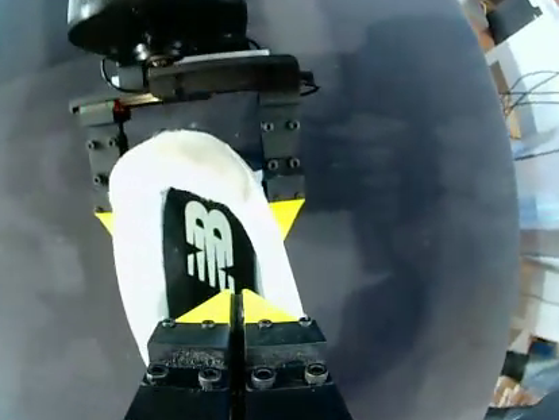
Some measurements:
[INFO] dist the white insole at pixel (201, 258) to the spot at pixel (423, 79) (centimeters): 26
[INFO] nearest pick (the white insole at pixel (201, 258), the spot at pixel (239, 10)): spot at pixel (239, 10)
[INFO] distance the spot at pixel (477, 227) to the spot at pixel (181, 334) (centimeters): 29
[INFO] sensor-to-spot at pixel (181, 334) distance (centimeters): 8
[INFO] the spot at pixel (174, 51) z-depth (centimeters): 9
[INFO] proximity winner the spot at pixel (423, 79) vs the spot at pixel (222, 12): spot at pixel (222, 12)
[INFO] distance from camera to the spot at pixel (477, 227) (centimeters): 25
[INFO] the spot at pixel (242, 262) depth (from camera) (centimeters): 17
